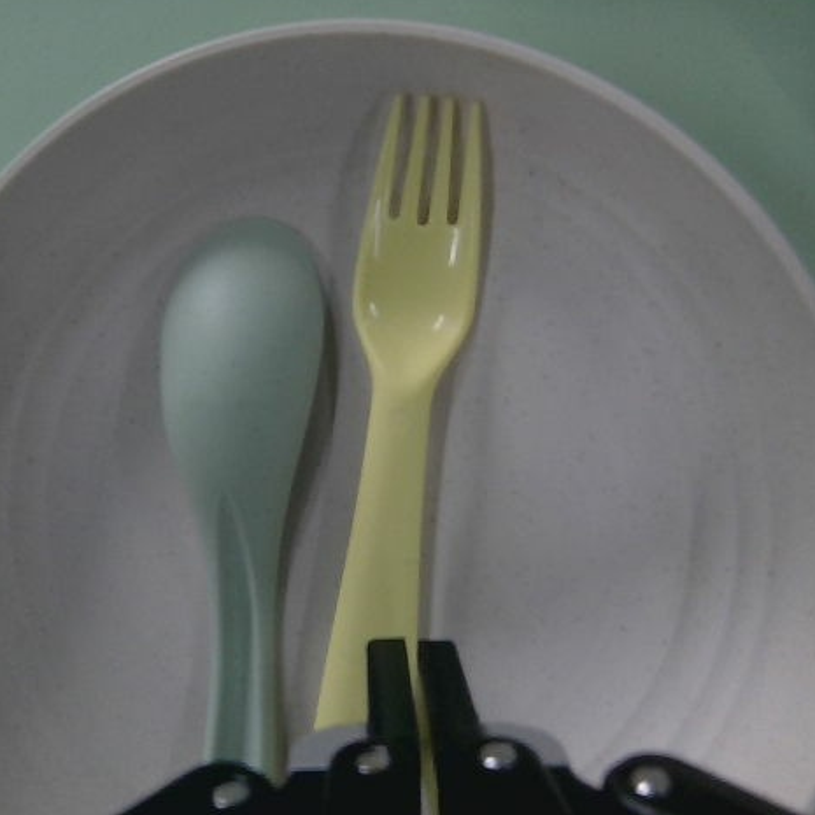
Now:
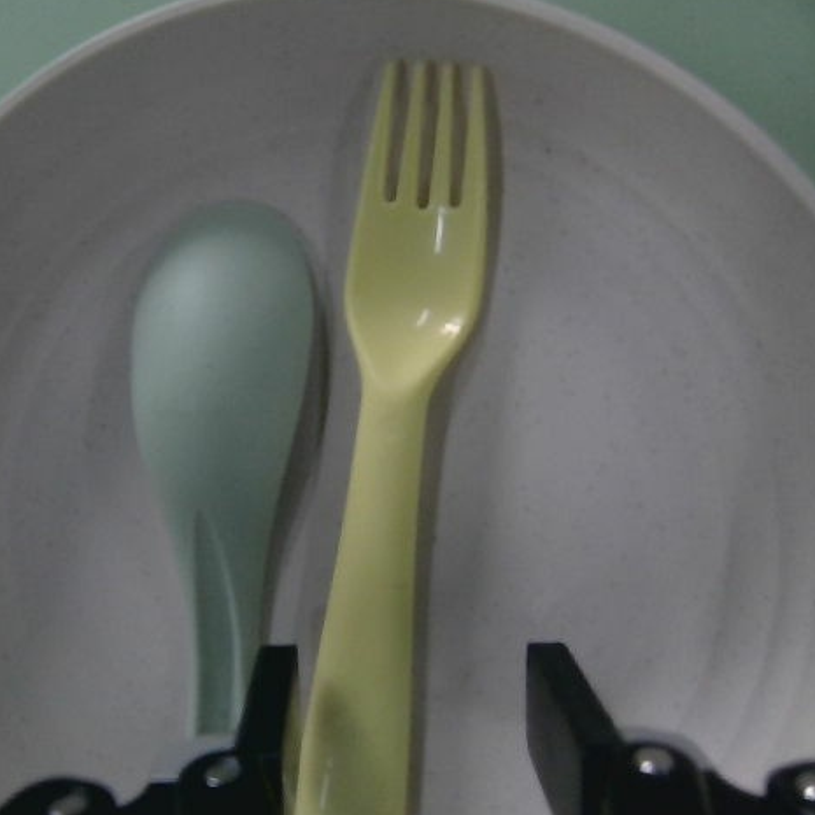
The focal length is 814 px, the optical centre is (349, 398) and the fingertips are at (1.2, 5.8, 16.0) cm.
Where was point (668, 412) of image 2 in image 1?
[639, 405]
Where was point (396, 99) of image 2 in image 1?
[402, 128]
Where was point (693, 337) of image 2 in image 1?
[660, 338]
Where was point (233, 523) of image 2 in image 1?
[254, 506]
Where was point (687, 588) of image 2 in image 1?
[658, 562]
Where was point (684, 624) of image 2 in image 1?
[655, 595]
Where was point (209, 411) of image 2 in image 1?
[232, 405]
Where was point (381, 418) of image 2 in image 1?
[390, 411]
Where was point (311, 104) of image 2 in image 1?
[321, 132]
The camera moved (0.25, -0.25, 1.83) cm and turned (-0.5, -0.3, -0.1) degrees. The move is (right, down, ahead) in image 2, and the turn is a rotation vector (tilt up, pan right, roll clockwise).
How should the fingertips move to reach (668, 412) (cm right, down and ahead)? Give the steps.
Same point in image 1: (639, 405)
Lens distortion: small
Without the rotation = (639, 405) rotated by (0.5, 0.3, 0.1) degrees = (644, 398)
Disparity in x = 644 − 668 = -24 px
Pixels from centre = 644 − 349 = 295 px
Depth = (focal length × move right − pixels from centre × move ahead) ÷ disparity = (814 × 0.25 − 295 × 1.83) ÷ (-24) = (203.5 − 539.85) ÷ (-24) = -336.35 ÷ (-24) = 14.0 cm
Right of the camera = (x − centre x) × depth ÷ focal length = (668 − 349) × 14.0 ÷ 814 = 5.5 cm
Down from the camera = (y − centre y) × depth ÷ focal length = (412 − 398) × 14.0 ÷ 814 = 0.2 cm
Offset = (right, down, depth) − fingertips = (5.5, 0.2, 14.0) − (1.2, 5.8, 16.0) = (4.3, -5.6, -2.0) cm
If I closed now, would that point be between the fingertips? no
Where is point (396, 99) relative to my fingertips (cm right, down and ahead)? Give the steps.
Same point in image 1: (402, 128)
Lens distortion: small
Without the rotation = (402, 128) rotated by (0.5, 0.3, 0.1) degrees = (407, 120)
Disparity in y = 120 − 99 = 21 px
Pixels from centre = 120 − 398 = -278 px
Depth = (focal length × move down − pixels from centre × move ahead) ÷ disparity = (814 × (-0.25) − (-278) × 1.83) ÷ 21 = (-203.5 − (-508.74)) ÷ 21 = 305.24 ÷ 21 = 14.5 cm
Right of the camera = (x − centre x) × depth ÷ focal length = (396 − 349) × 14.5 ÷ 814 = 0.8 cm
Down from the camera = (y − centre y) × depth ÷ focal length = (99 − 398) × 14.5 ÷ 814 = -5.3 cm
Offset = (right, down, depth) − fingertips = (0.8, -5.3, 14.5) − (1.2, 5.8, 16.0) = (-0.4, -11.1, -1.5) cm
If I closed now, would that point be between the fingertips? no
